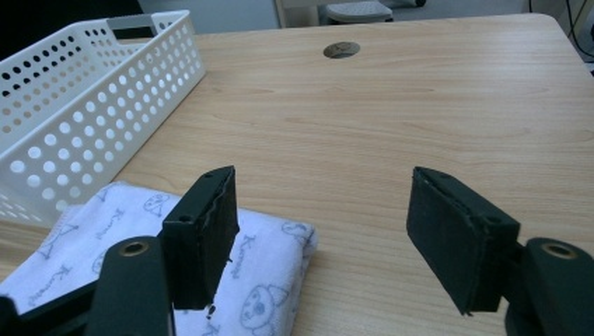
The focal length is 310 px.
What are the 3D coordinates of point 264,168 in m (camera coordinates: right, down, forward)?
(-0.029, 0.001, 0.270)

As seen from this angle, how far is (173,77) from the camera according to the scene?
0.357m

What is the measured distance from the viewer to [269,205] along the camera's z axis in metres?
0.240

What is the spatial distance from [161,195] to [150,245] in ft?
0.614

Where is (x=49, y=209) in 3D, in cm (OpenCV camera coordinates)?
(-19.7, 3.3, 24.1)

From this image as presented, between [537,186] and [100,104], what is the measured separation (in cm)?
35.5

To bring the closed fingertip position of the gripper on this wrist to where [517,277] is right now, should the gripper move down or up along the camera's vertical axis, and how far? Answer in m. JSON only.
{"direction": "down", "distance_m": 0.017}

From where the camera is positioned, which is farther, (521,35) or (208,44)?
(208,44)

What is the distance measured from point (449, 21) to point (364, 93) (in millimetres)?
200

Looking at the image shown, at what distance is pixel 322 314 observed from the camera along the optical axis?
6.89 inches

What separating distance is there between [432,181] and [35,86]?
1.642 ft

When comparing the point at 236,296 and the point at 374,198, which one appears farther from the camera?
the point at 374,198

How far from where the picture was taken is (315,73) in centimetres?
37.4

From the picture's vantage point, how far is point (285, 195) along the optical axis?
24.4cm

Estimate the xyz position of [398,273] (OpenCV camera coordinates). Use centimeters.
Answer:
(6.2, 6.4, 18.4)

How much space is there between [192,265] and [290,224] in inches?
4.56

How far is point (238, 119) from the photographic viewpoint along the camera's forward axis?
1.087ft

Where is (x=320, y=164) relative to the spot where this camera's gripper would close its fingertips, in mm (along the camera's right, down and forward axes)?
(11, -9, 149)

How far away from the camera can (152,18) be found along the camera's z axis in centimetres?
39.6

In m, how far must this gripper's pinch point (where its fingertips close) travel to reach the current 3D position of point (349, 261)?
0.102

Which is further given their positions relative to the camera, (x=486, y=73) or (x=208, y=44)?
(x=208, y=44)

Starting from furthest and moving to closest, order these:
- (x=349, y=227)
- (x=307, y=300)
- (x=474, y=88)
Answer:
(x=474, y=88) > (x=349, y=227) > (x=307, y=300)

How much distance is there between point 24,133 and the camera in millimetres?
386

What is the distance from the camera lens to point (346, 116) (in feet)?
0.989

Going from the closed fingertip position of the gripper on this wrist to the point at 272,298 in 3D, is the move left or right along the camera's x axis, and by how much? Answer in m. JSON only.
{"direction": "left", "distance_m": 0.020}

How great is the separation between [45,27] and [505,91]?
1.385 meters

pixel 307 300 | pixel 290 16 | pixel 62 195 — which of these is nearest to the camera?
pixel 307 300
